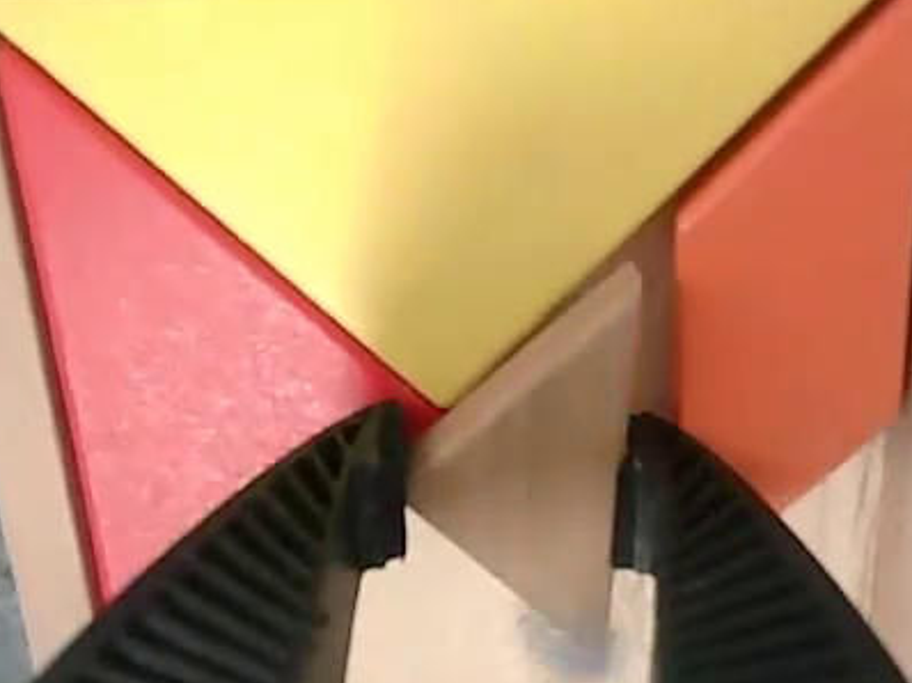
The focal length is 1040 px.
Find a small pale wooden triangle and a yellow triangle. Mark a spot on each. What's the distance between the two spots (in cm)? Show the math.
Small pale wooden triangle: pixel (519, 464), depth: about 11.9 cm
Yellow triangle: pixel (431, 147), depth: about 11.5 cm
Offset across the image: about 3.7 cm
Depth offset = 11.9 - 11.5 = 0.4 cm
Straight-line distance = sqrt(offset across the image^2 + depth offset^2) = sqrt(3.7^2 + 0.4^2) = 3.7 cm
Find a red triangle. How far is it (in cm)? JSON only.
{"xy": [202, 370], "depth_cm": 12.9}
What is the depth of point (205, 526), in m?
0.100
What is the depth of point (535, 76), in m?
0.111
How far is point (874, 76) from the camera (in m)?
0.106
